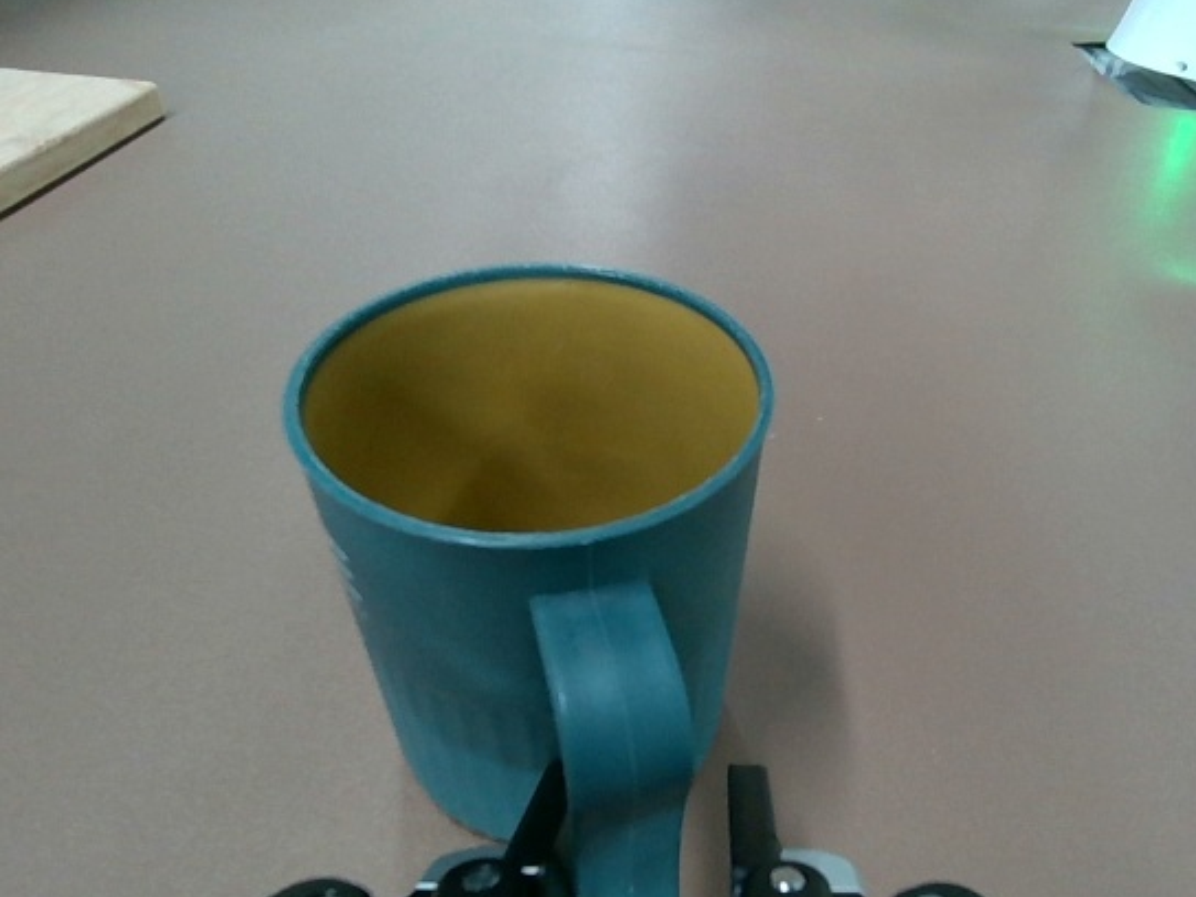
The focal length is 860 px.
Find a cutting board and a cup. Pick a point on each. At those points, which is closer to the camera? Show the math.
Cutting board: at (60, 122), depth ~ 41.5 cm
Cup: at (524, 440), depth ~ 18.7 cm
Compare the depths: 18.7 < 41.5
Answer: cup
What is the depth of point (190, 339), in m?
0.31
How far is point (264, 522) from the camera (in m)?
0.24
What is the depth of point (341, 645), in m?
0.21
